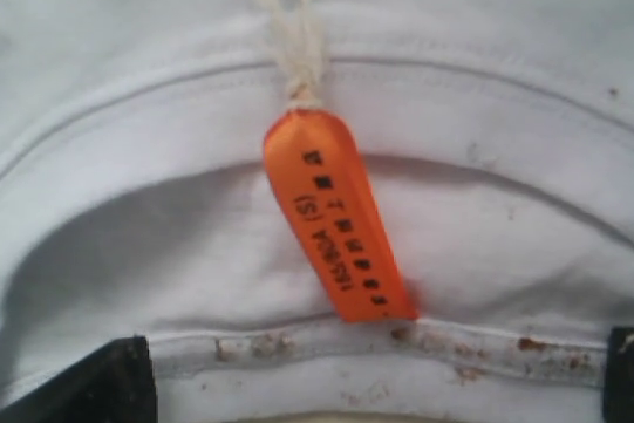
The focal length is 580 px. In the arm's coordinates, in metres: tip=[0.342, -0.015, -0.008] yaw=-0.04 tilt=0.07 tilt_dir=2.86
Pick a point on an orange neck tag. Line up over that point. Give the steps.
Orange neck tag: pixel (338, 217)
Spot straight below the gripper: (383, 352)
Error right in the picture ≈ -0.007 m
Error up in the picture ≈ 0.037 m
Picture right, in the arm's axes = (cos(yaw), sin(yaw)) = (cos(-0.04), sin(-0.04)) = (0.999, -0.040)
Picture up, in the arm's axes = (-sin(yaw), cos(yaw)) = (0.040, 0.999)
Move = error right × picture right + error up × picture up = -0.007 × (0.999, -0.040) + 0.037 × (0.040, 0.999) = (-0.006, 0.037) m
New position = tip + move = (0.342, -0.015) + (-0.006, 0.037) = (0.336, 0.022) m
Distance to move = √((-0.006)² + 0.037²) = 0.037 m
Lined up already (within 0.02 m)? 0.037 ≥ 0.02, so no
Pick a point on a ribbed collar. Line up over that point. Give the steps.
Ribbed collar: pixel (387, 376)
Spot straight below the gripper: (383, 352)
Error right in the picture ≈ 0.001 m
Error up in the picture ≈ -0.007 m
Picture right, in the arm's axes = (cos(yaw), sin(yaw)) = (cos(-0.04), sin(-0.04)) = (0.999, -0.040)
Picture up, in the arm's axes = (-sin(yaw), cos(yaw)) = (0.040, 0.999)
Move = error right × picture right + error up × picture up = 0.001 × (0.999, -0.040) + (-0.007) × (0.040, 0.999) = (0.001, -0.007) m
New position = tip + move = (0.342, -0.015) + (0.001, -0.007) = (0.343, -0.022) m
Distance to move = √(0.001² + (-0.007)²) = 0.007 m
Lined up already (within 0.02 m)? 0.007 < 0.02, so yes
